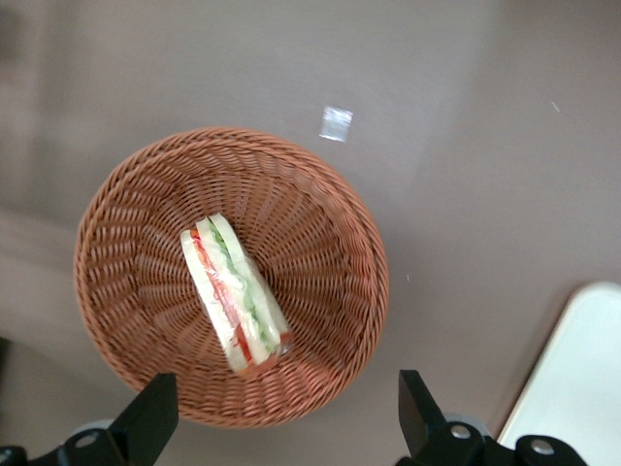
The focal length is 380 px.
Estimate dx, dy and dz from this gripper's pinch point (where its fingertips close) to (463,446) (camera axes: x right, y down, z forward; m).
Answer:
(0.050, 0.000, -0.068)

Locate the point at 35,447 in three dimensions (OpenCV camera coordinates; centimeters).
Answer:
(-33.8, 25.3, 45.7)

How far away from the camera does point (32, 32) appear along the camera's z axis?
1.197 feet

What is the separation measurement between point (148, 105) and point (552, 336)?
49.8cm

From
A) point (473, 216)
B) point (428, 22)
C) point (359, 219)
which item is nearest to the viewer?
point (359, 219)

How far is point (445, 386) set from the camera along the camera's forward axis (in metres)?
0.435

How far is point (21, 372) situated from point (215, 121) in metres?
0.370

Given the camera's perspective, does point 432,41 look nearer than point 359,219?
No

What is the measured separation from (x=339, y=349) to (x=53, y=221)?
0.333 metres

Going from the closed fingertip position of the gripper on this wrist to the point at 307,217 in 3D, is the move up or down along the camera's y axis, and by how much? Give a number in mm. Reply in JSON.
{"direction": "up", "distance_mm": 73}

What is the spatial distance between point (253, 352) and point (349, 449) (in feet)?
0.818

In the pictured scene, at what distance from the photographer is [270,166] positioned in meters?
0.357

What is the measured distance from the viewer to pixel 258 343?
29.3cm

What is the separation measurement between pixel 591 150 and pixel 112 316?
1.688ft

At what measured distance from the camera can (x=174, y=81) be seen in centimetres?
37.2

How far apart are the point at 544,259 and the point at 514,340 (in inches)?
3.80

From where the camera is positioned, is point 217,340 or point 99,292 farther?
point 217,340

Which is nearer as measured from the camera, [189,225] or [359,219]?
[359,219]

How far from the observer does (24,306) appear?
1.381ft

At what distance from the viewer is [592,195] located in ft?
1.278

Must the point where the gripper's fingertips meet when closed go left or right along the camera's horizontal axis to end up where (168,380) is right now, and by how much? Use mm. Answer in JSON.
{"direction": "left", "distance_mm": 41}

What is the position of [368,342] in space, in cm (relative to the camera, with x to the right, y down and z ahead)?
(5.2, 9.9, 36.0)

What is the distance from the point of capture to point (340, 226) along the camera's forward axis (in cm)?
37.3

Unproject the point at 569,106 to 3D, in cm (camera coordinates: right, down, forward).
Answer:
(25.5, -13.2, 37.3)

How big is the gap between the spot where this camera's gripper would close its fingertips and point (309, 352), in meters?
0.257

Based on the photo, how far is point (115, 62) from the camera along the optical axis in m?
0.369

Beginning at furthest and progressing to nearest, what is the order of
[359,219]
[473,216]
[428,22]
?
[473,216]
[428,22]
[359,219]
